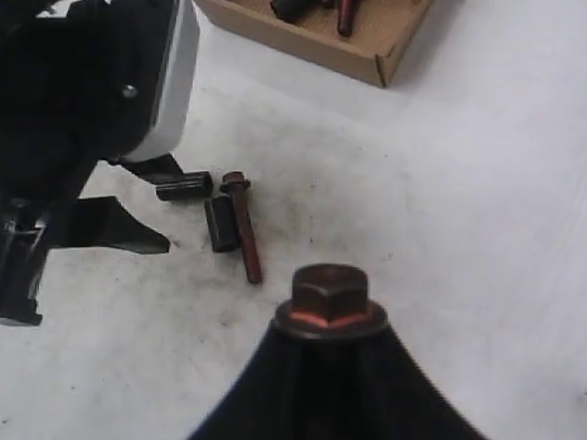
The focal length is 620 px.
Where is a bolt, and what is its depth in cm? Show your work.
Location: (233, 183)
Opposite edges: (233, 171), (247, 279)
Size in the image = √((247 − 233)² + (279 − 171)²) = 109 px
True size ≈ 7.1 cm
Depth = focal length × true size / size in the image = 620 × 7.1 / 109 = 40.4 cm
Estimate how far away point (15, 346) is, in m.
0.411
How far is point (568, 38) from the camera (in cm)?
41.6
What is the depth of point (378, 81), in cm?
41.9
